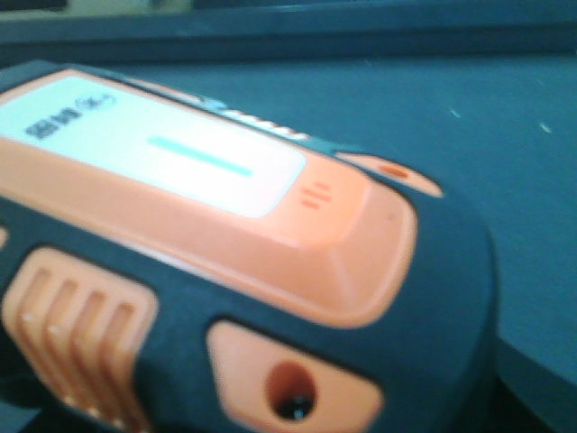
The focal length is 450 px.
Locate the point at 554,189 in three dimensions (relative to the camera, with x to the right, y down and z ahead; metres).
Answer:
(0.234, -0.010, 0.398)

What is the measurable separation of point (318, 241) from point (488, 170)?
41.7cm

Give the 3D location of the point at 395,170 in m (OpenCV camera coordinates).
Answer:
(0.019, -0.005, 0.078)

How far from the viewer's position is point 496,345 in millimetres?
69

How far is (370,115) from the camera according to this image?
543mm

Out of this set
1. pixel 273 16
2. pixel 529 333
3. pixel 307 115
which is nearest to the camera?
pixel 529 333

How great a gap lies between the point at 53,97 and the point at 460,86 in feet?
1.909

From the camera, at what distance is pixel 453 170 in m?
0.438

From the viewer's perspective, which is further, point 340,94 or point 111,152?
point 340,94

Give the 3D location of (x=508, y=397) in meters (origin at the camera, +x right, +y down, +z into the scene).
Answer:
(0.034, 0.030, 0.070)

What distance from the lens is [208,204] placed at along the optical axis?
2.42 inches

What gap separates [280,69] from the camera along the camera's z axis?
2.227 feet

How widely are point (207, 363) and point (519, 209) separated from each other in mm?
388

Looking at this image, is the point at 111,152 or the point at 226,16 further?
the point at 226,16

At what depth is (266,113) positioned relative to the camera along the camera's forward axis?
0.573 metres

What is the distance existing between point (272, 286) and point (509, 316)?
0.965 ft

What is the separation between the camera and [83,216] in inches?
2.24

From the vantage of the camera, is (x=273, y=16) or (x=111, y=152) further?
(x=273, y=16)

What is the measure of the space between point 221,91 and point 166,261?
1.993 ft

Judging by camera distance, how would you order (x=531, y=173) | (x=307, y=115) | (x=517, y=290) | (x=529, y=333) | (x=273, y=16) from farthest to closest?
(x=273, y=16), (x=307, y=115), (x=531, y=173), (x=517, y=290), (x=529, y=333)

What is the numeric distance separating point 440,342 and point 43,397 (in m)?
0.055

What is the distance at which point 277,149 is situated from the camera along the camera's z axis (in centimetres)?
7.8

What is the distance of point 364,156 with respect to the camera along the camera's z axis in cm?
8.3
